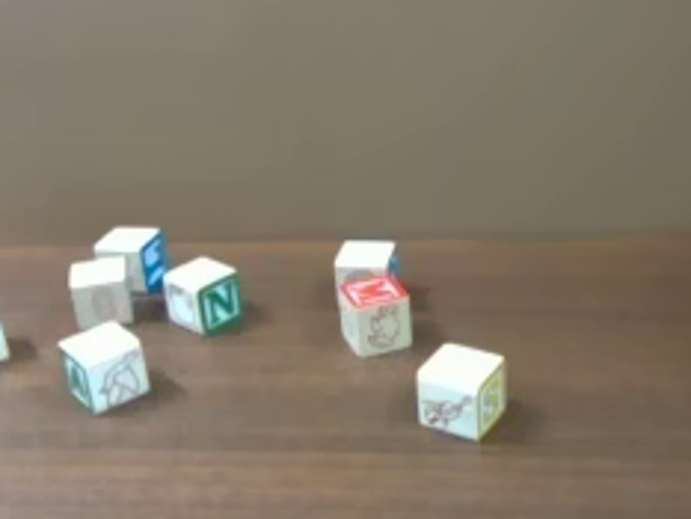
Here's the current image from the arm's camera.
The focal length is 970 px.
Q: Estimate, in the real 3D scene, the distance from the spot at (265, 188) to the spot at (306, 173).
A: 3.0 centimetres
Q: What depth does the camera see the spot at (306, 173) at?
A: 63.4 centimetres
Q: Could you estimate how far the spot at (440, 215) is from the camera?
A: 63.6 centimetres
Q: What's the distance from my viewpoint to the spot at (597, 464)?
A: 40.7 centimetres
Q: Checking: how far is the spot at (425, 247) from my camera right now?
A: 62.2 centimetres
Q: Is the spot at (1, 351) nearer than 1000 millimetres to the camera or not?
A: yes
